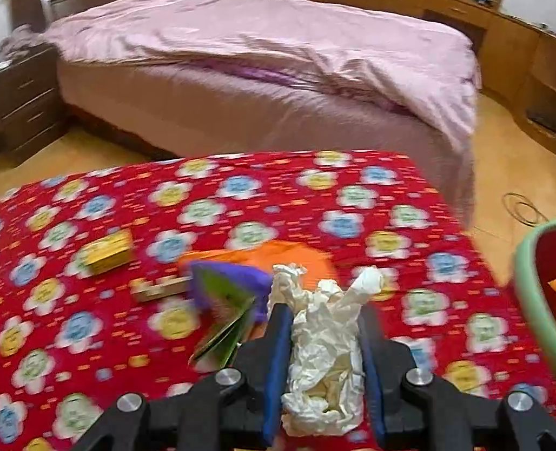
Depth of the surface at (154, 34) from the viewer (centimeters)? Estimated at 114.7 cm.
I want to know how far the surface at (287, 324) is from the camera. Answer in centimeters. Roughly 10.8 cm.
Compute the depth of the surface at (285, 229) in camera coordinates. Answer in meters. Looks like 0.307 m.
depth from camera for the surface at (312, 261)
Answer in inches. Roughly 10.3 in.
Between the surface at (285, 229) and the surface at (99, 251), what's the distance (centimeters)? roughly 17.1 cm
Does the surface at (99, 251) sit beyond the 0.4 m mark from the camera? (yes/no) no
